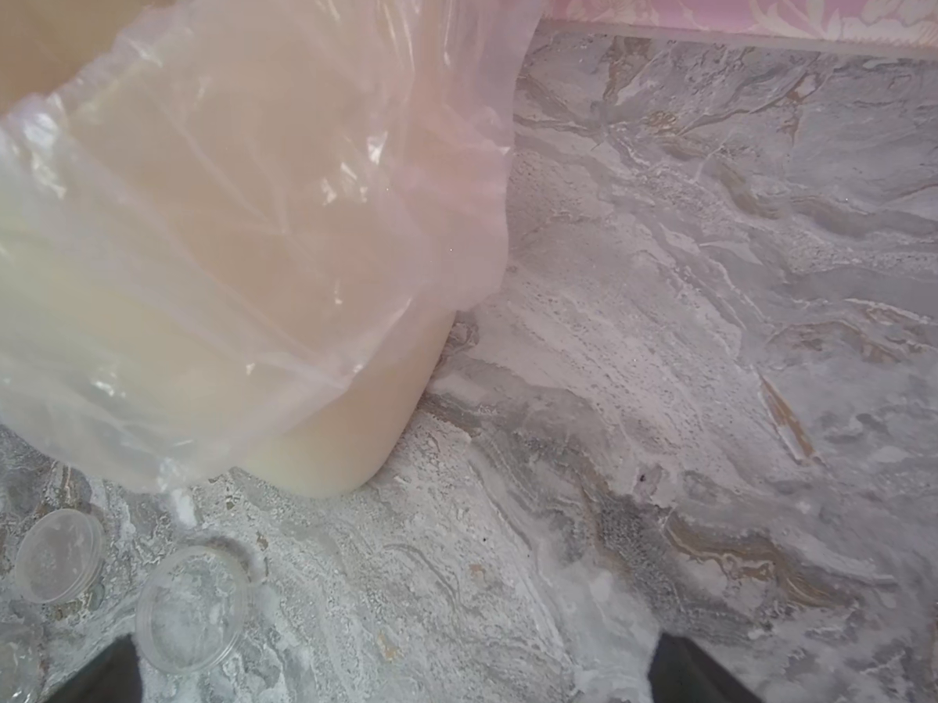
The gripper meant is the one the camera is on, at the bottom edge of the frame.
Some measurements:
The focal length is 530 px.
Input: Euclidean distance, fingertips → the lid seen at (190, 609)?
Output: 26.7 centimetres
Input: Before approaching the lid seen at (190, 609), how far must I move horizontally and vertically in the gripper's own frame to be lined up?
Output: left 12.4 centimetres / down 17.4 centimetres
